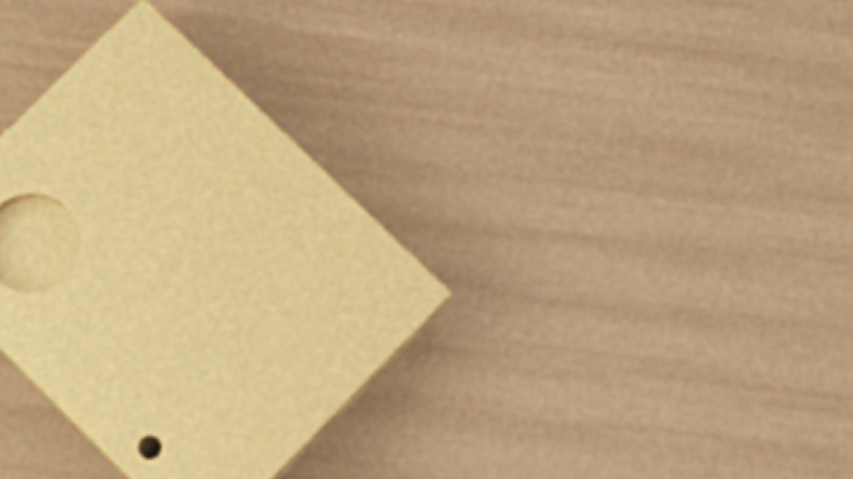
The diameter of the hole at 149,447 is 0.5 cm.
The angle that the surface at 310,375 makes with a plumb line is 90 degrees.
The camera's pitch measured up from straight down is 9 degrees.
